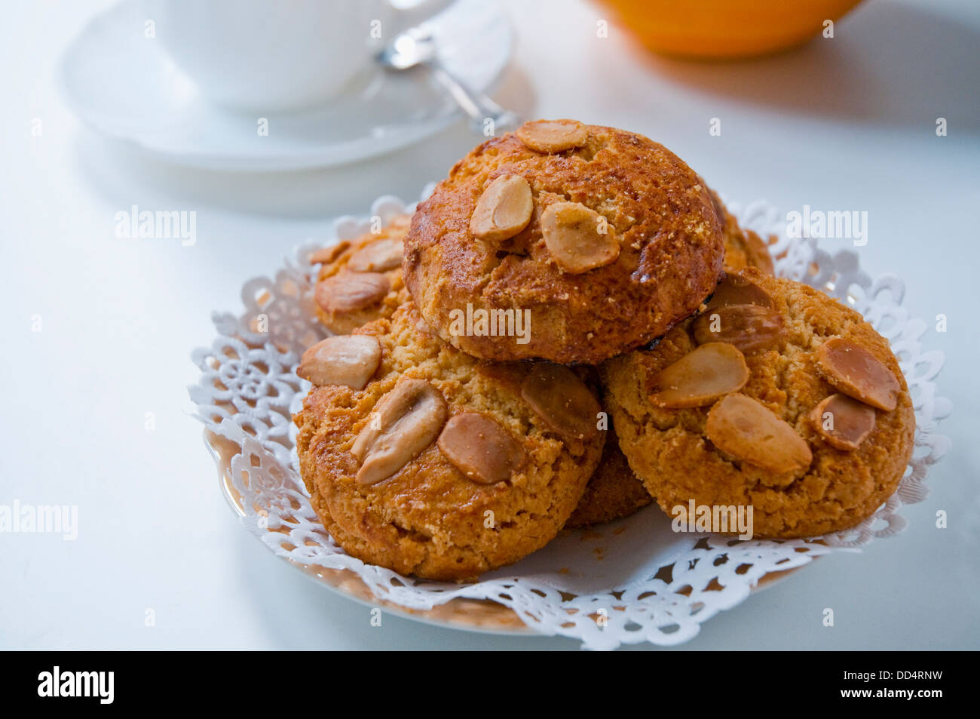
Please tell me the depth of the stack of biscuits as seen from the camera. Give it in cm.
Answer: approx. 28.7 centimetres
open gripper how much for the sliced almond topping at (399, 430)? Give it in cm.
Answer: approx. 1.3 centimetres
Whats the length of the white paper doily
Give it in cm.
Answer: approx. 15.0 centimetres
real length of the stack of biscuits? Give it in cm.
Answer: approx. 12.0 centimetres
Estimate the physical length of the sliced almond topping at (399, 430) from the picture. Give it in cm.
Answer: approx. 2.5 centimetres
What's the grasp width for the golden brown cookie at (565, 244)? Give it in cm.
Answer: approx. 6.5 centimetres
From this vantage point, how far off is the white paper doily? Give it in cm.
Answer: approx. 28.2 centimetres
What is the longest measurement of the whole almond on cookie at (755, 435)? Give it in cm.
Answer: approx. 2.2 centimetres
